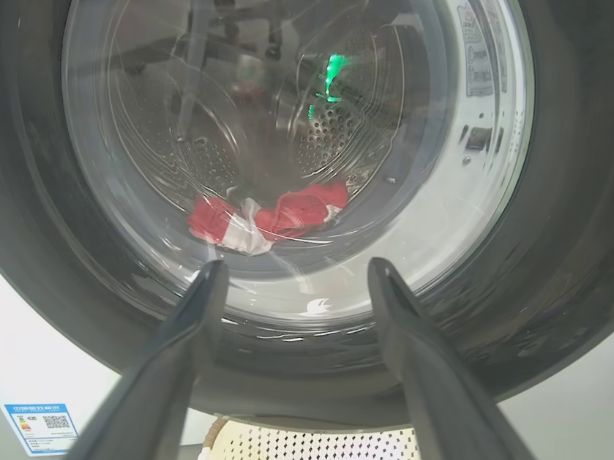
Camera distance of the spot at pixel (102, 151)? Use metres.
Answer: That's 0.301 m.
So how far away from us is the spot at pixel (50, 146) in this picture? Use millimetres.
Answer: The spot at pixel (50, 146) sits about 266 mm away.
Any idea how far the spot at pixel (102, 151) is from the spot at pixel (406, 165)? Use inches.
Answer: Roughly 11.4 in in a straight line.
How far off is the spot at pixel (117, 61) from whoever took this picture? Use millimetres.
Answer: I'd say 283 mm.
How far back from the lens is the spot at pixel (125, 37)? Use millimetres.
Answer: Roughly 277 mm.
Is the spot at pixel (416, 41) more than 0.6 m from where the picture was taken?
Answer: no
